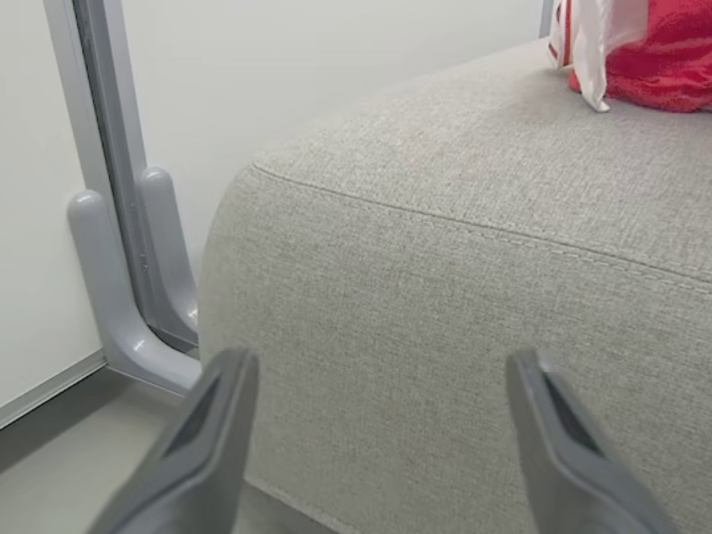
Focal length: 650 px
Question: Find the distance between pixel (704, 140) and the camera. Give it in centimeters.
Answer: Estimated at 32 centimeters.

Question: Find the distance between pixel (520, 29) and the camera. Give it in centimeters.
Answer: Estimated at 133 centimeters.

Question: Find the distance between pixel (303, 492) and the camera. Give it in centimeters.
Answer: Estimated at 42 centimeters.

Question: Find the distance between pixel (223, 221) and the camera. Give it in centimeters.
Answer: Estimated at 42 centimeters.

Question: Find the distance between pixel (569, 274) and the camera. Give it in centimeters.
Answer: Estimated at 28 centimeters.

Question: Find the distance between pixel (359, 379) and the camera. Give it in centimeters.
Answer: Estimated at 35 centimeters.

